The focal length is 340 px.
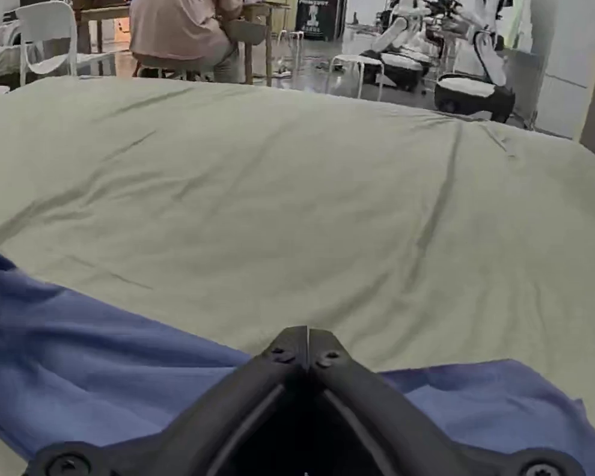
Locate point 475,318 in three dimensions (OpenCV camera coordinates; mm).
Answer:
(164, 81, 290)

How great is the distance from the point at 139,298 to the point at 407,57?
12.431 feet

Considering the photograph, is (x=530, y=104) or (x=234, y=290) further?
(x=530, y=104)

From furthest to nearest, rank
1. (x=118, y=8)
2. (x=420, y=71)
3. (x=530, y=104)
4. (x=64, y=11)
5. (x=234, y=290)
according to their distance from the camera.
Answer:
(x=420, y=71)
(x=530, y=104)
(x=118, y=8)
(x=64, y=11)
(x=234, y=290)

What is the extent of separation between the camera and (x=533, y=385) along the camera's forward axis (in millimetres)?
216

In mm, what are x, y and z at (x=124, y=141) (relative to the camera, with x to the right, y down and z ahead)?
(-311, -162, 546)

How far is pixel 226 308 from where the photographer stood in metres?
0.287

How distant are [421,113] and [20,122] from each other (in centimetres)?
103.8

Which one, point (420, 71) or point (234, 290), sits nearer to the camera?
point (234, 290)

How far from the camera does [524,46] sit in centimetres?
242.7

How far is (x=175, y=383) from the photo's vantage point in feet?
0.730

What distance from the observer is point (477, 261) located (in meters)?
0.357

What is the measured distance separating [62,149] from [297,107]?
53.4 centimetres

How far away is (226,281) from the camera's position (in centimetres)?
31.2

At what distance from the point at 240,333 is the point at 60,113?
750mm

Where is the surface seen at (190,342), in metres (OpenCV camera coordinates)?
(-0.082, 0.083, 0.252)

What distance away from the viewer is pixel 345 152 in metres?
0.575

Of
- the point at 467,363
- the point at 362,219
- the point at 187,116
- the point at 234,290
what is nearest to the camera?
the point at 467,363

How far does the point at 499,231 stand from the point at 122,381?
45.2cm

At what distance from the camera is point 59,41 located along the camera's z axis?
135.6cm

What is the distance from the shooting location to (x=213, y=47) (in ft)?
4.458

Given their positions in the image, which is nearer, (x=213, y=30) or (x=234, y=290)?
(x=234, y=290)

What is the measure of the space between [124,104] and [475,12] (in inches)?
107.12
